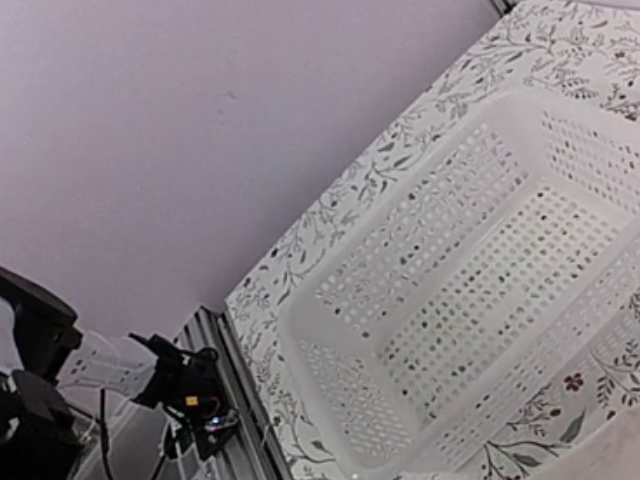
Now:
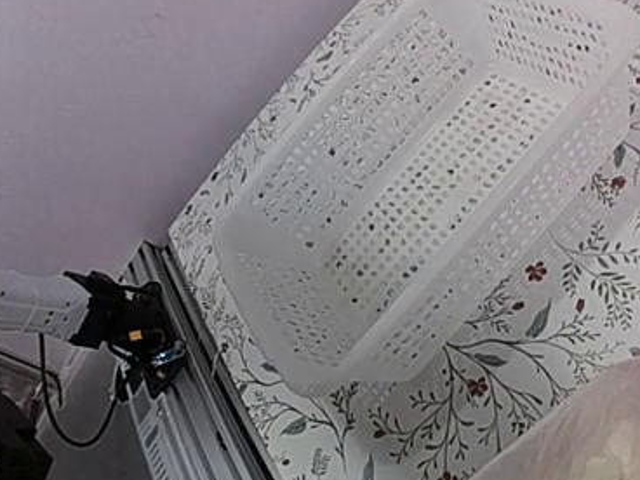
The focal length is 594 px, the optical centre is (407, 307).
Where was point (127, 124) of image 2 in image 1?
[194, 195]
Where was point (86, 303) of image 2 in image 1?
[153, 365]
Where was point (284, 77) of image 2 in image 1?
[346, 162]
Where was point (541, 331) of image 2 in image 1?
[574, 437]
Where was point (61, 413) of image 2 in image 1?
[111, 462]
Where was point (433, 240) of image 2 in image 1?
[482, 344]
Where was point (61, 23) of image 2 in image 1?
[138, 93]
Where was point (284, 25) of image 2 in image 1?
[348, 111]
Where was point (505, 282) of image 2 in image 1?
[545, 389]
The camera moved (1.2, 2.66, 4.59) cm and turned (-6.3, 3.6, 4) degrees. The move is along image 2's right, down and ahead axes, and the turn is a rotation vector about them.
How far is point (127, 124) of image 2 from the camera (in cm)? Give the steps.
Match in image 1: (194, 195)
Lens distortion: too large to triangulate
Estimated depth ≈ 77.3 cm
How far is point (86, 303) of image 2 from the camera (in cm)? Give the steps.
Match in image 1: (153, 365)
Lens distortion: too large to triangulate
Estimated depth ≈ 59.4 cm
